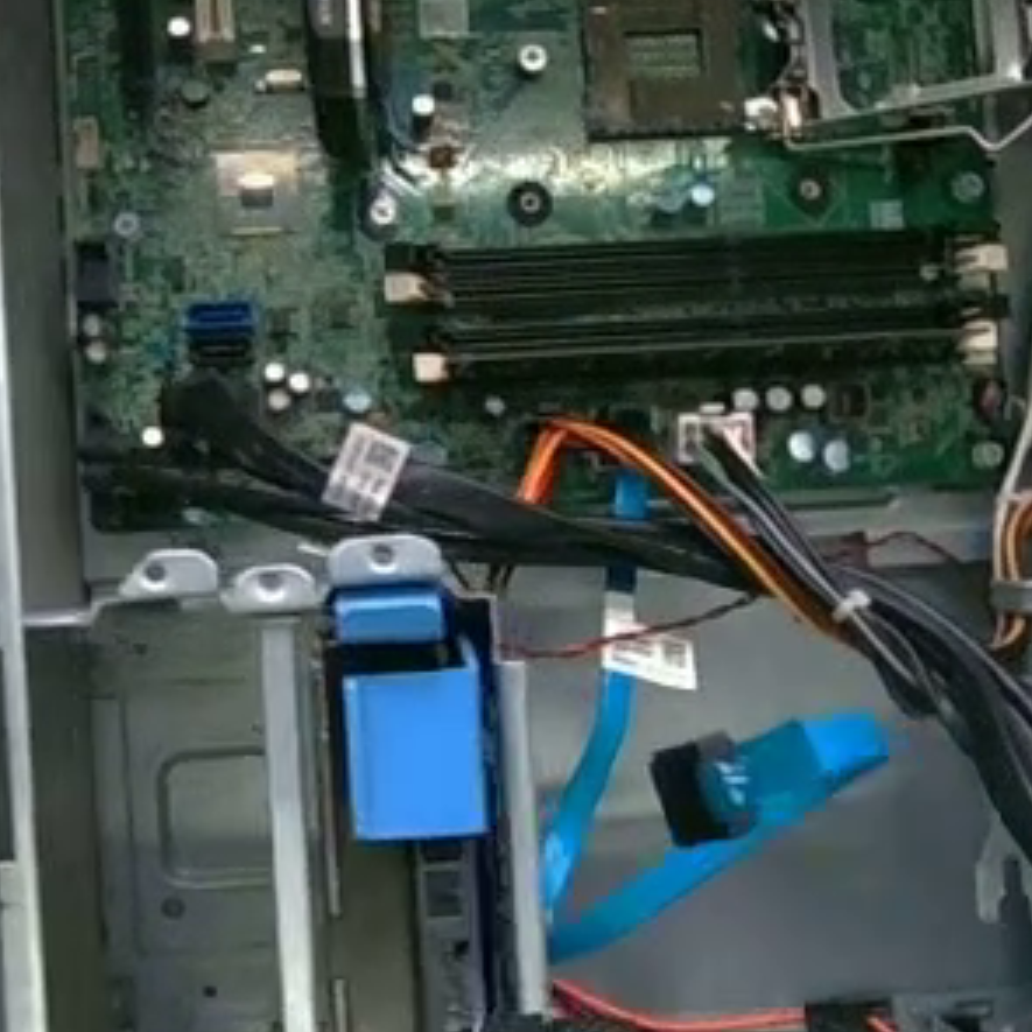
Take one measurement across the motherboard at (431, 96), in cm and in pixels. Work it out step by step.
Actual size ≈ 23.9 cm
Edges: (68, 96), (998, 96)
Size in the image = 998 - 68 = 930 px
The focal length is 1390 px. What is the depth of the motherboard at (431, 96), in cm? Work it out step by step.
Distance from the camera = focal length · actual size / size in the image = 1390 · 23.9 / 930 = 35.7 cm
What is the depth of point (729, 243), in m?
0.362
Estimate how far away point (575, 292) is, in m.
0.357
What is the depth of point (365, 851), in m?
0.224
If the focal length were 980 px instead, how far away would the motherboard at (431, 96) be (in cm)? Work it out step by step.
Distance from the camera = focal length · actual size / size in the image = 980 · 23.9 / 930 = 25.2 cm
